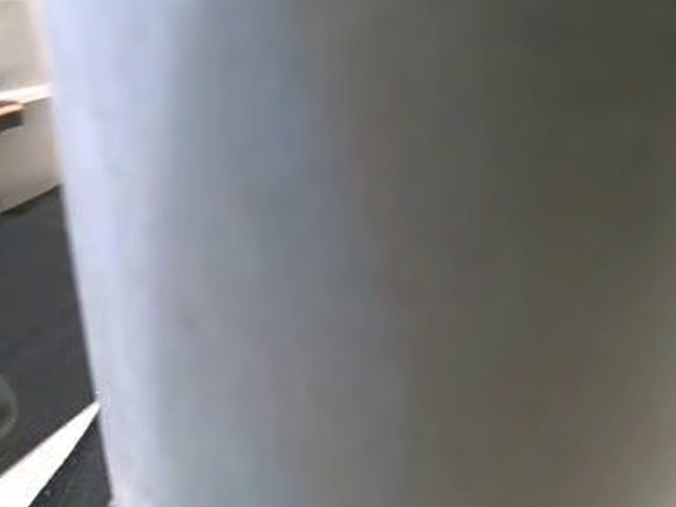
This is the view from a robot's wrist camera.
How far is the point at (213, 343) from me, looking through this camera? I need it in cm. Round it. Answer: Roughly 5 cm from the viewpoint.
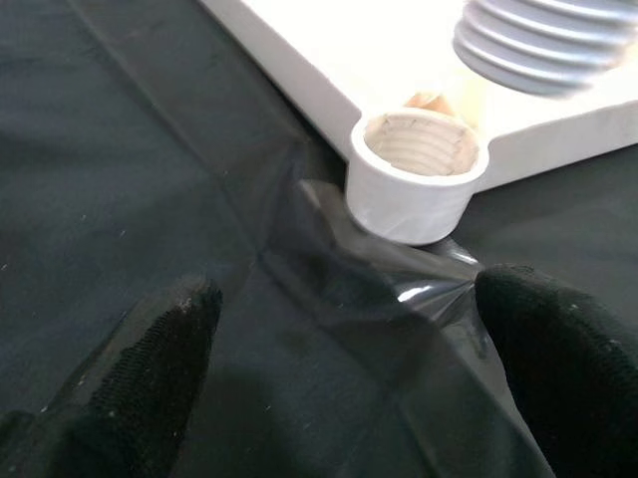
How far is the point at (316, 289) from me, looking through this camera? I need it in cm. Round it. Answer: Roughly 16 cm from the viewpoint.
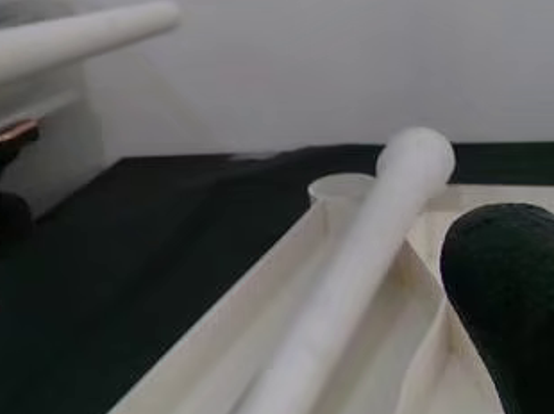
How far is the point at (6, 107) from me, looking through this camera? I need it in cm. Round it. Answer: Roughly 68 cm from the viewpoint.
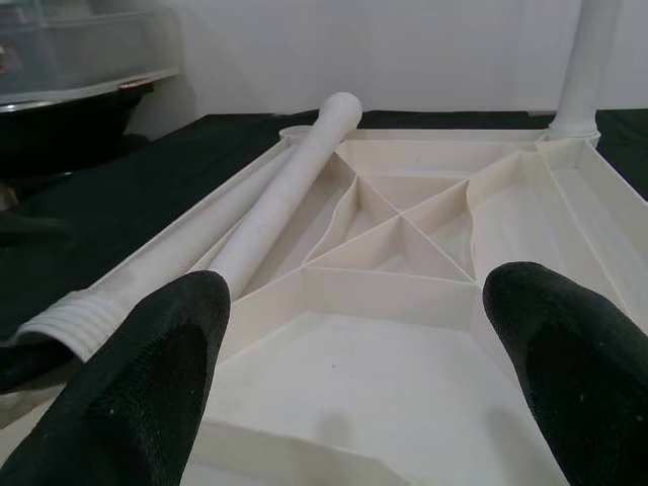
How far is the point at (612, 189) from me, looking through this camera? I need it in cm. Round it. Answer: Roughly 31 cm from the viewpoint.
